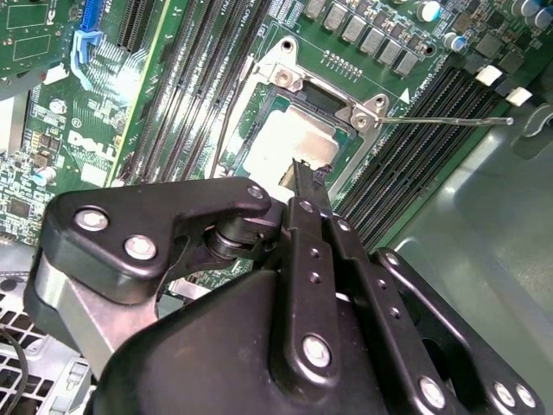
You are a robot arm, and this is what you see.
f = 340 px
Query: How far is the surface at (280, 264) from where the picture was taken?
Result: 3.9 inches.
Query: How far does the surface at (181, 188) lie from the point of view of this shot?
Result: 3.8 inches.
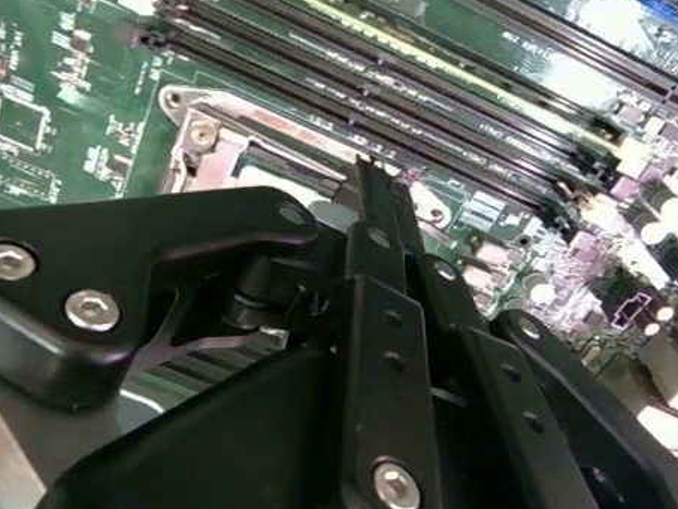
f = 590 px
Query: How far is the surface at (79, 124) from where the picture was taken?
Result: 7.5 inches.
Query: How far does the surface at (499, 393) lie from the point of view of this shot?
Result: 3.4 inches.
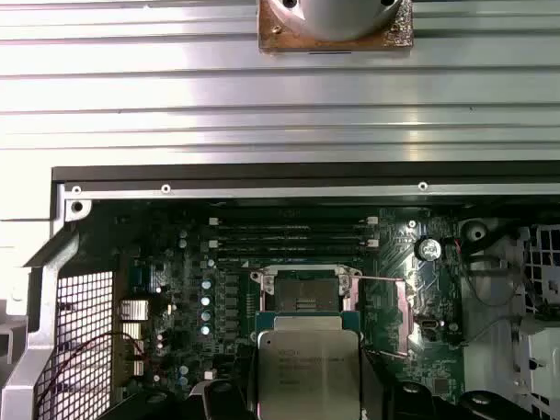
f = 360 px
Query: How far is the surface at (84, 389) from where the picture was taken?
Result: 10.3 inches.
Query: How far does the surface at (257, 156) lie from the point of view of this shot?
Result: 14.5 inches.
